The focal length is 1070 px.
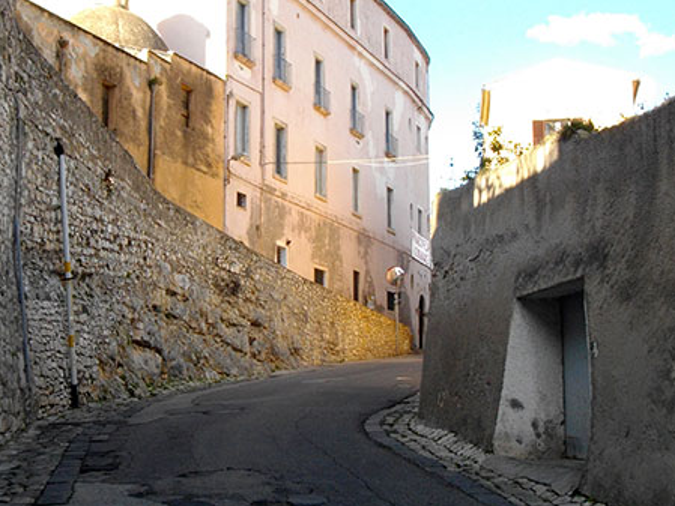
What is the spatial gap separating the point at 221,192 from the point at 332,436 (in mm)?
18392

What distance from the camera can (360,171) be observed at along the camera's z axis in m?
41.0

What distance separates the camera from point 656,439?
25.6ft

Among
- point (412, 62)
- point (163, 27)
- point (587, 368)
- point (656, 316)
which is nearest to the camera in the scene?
point (656, 316)

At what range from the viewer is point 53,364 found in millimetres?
14688

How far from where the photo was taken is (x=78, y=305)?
1576 cm

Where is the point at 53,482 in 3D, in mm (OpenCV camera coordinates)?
(-2493, 2020, 9277)

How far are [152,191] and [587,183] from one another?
1131cm

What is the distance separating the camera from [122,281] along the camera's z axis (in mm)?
17663

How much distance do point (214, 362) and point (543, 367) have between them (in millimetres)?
11426

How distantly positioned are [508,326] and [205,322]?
11183mm

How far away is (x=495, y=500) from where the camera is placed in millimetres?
8904

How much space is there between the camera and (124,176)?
18.1 metres

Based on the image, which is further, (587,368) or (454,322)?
(454,322)

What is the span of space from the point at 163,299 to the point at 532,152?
10.2 m

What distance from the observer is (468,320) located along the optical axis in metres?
12.8

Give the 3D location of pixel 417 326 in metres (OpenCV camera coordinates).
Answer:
(3.24, 3.01, 44.13)

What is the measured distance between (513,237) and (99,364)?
7715 mm

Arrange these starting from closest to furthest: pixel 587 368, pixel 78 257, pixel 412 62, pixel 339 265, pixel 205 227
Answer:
pixel 587 368 → pixel 78 257 → pixel 205 227 → pixel 339 265 → pixel 412 62

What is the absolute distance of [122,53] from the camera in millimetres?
25757

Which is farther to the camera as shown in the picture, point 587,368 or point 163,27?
point 163,27

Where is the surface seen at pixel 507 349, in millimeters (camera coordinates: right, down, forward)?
(1753, 996, 11220)
